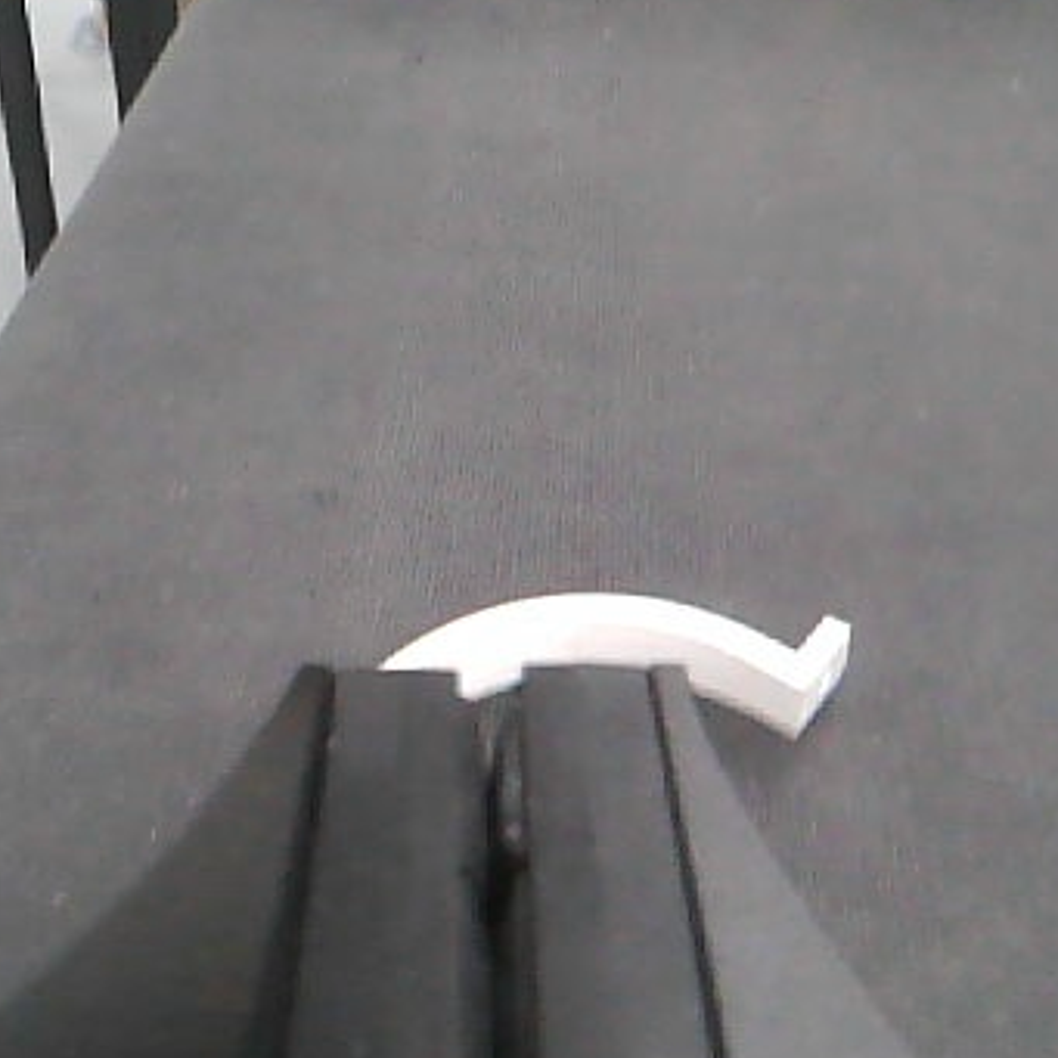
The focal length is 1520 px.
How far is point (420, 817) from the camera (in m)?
0.09
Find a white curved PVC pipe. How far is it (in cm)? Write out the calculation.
Position in the image: (749, 671)
Edge pixels: (427, 633), (840, 681)
Size in pixels = √((840 − 427)² + (681 − 633)²) = 416 px
True size ≈ 11.5 cm
Depth = focal length × true size / size in pixels = 1520 × 11.5 / 416 = 42.0 cm
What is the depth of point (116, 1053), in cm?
7.2
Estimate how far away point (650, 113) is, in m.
0.72
